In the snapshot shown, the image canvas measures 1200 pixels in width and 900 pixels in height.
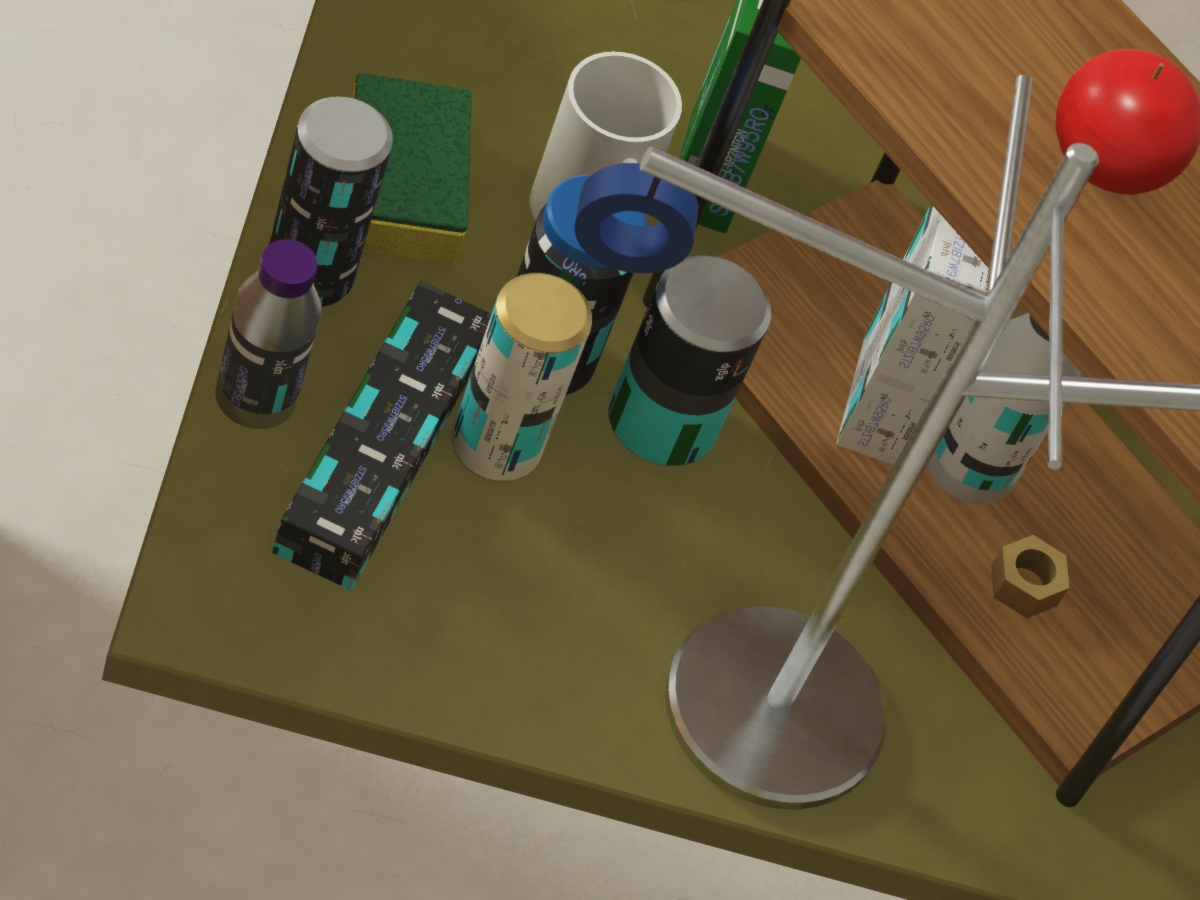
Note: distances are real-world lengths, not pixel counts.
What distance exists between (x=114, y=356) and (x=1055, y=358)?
170.2 cm

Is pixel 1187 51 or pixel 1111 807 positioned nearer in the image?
pixel 1111 807

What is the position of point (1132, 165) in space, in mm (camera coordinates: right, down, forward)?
(272, -145, 1603)

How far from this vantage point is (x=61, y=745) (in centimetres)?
264.2

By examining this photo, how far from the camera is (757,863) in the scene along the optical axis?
8.972ft

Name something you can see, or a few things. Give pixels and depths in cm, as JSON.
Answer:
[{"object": "bottle", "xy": [270, 338], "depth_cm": 169.7}]

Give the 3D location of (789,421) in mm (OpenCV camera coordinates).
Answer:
(111, -17, 1836)

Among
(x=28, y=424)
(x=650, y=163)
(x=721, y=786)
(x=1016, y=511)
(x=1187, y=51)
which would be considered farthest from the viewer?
(x=1187, y=51)

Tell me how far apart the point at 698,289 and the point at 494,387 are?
0.127 metres

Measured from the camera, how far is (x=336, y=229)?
176.0 centimetres

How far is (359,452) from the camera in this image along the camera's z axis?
1.730 metres

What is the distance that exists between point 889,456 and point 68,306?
126.3 cm

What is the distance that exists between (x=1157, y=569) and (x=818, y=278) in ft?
0.881

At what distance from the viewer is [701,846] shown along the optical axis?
2731mm

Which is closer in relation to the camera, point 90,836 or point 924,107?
point 924,107

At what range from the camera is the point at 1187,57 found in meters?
3.434

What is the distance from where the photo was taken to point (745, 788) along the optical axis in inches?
66.67

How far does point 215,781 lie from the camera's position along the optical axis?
2.657m
